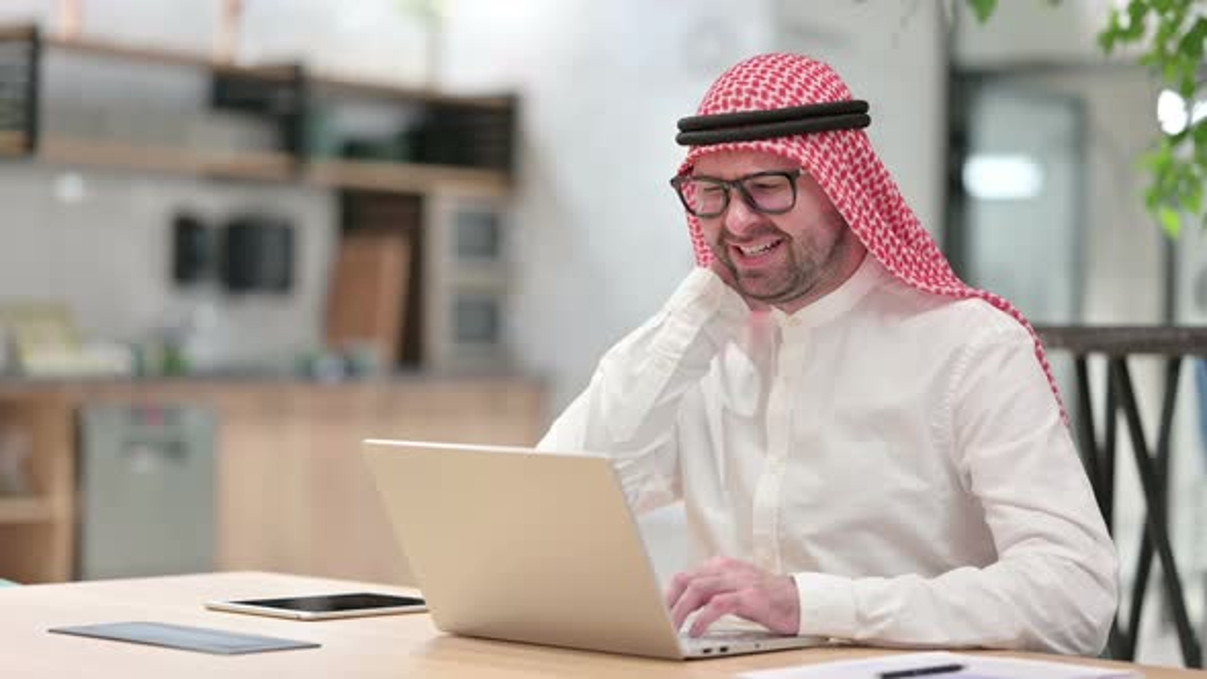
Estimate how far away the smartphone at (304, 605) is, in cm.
353.9
